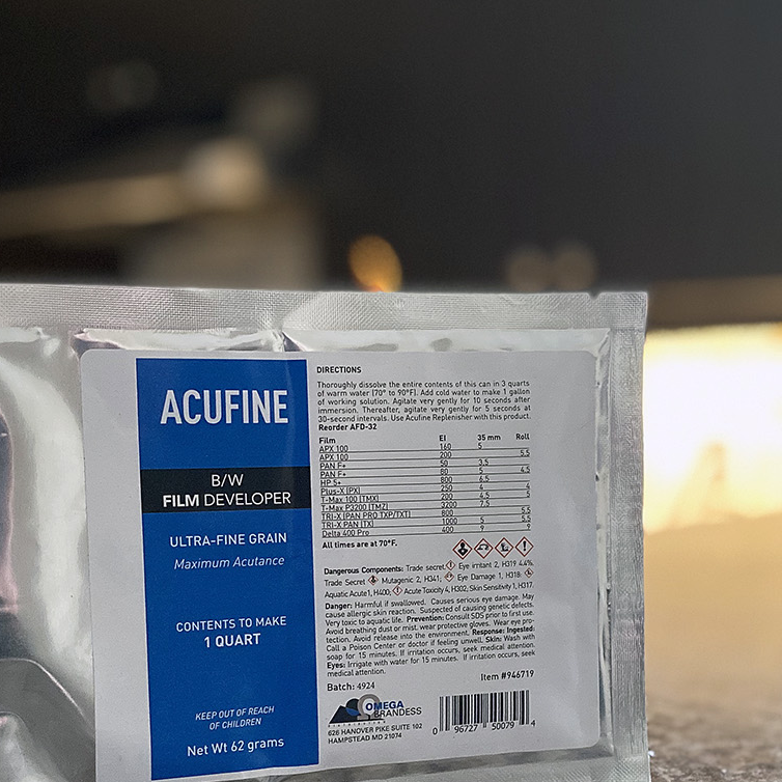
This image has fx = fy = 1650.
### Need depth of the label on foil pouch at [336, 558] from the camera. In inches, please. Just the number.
13.2

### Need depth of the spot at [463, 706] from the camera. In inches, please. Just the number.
13.4

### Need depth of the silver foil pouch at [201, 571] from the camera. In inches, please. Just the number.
12.9

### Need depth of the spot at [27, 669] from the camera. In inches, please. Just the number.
12.4

